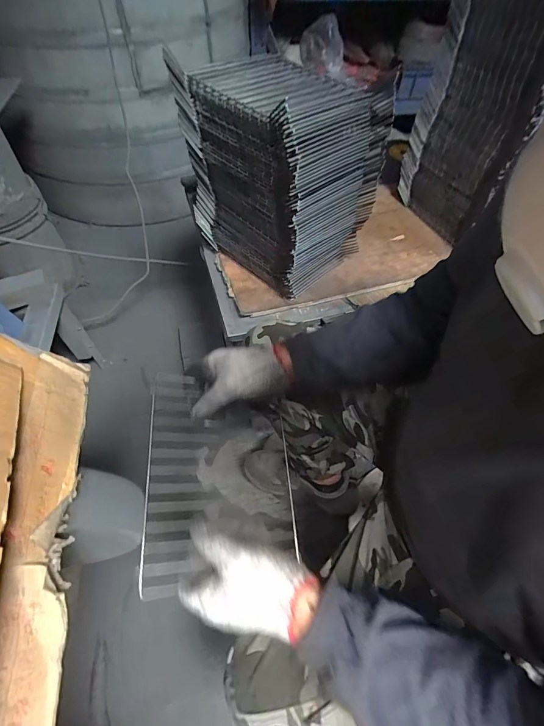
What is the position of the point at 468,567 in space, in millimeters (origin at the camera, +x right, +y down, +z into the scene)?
(172, 179, 304)

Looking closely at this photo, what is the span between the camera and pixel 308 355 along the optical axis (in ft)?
1.522

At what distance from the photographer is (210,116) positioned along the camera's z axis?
568 millimetres

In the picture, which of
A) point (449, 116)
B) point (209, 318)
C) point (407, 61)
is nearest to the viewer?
point (449, 116)

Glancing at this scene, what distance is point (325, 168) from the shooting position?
55.7 centimetres

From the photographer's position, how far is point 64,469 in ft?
0.933

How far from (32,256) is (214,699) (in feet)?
4.351

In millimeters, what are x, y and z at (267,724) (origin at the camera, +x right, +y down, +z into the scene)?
(-6, 441, 423)

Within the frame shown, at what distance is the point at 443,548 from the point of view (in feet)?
1.110

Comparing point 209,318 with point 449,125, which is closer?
point 449,125

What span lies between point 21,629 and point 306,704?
374mm

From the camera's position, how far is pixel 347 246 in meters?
0.776

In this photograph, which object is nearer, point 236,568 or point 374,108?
point 236,568

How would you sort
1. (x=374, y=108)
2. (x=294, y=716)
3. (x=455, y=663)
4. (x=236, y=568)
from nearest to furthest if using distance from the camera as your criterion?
(x=455, y=663), (x=236, y=568), (x=294, y=716), (x=374, y=108)

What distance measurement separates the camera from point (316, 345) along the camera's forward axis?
1.541 ft

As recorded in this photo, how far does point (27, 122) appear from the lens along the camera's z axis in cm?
121.1

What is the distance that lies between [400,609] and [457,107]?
952 mm

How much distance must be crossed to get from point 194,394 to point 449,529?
12.90 inches

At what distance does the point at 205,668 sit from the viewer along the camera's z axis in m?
0.738

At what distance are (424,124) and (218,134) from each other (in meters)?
0.560

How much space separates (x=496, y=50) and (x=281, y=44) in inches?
66.53

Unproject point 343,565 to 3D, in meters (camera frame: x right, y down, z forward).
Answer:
(0.103, 0.295, 0.504)

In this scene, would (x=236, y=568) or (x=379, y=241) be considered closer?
(x=236, y=568)
